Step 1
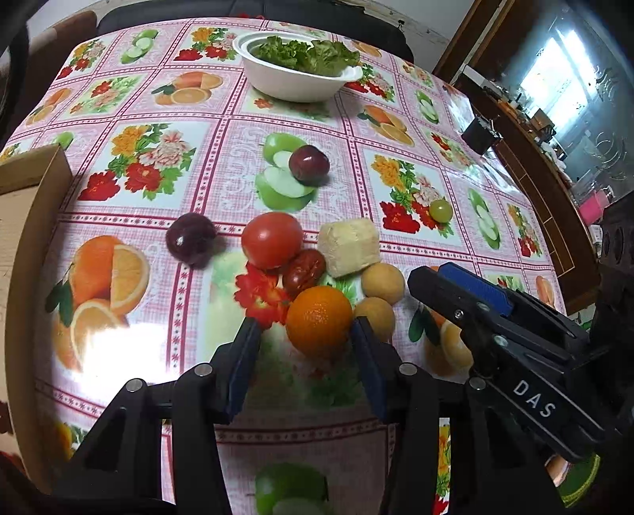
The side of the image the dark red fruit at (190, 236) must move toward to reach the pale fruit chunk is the right.
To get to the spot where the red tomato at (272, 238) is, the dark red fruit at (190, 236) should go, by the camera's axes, 43 millimeters right, 1 millimeter down and 5 millimeters forward.
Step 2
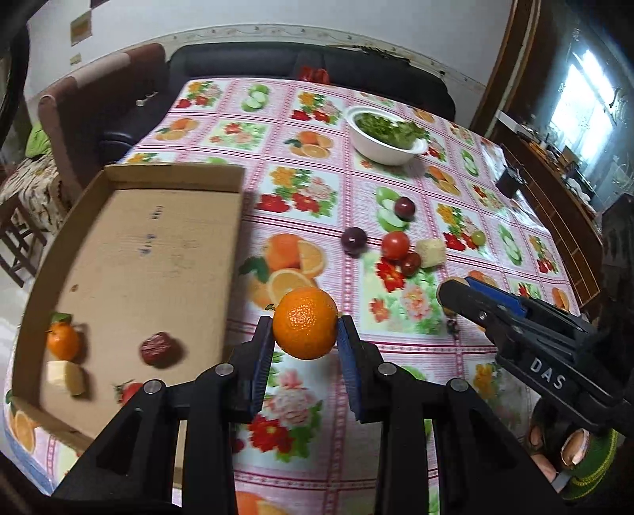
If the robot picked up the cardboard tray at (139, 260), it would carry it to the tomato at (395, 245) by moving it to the right in the frame.
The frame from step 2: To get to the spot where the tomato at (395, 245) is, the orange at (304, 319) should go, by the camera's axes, 91 millimeters right, 40 millimeters up and 130 millimeters forward.
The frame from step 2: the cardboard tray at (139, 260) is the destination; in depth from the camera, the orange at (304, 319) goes farther
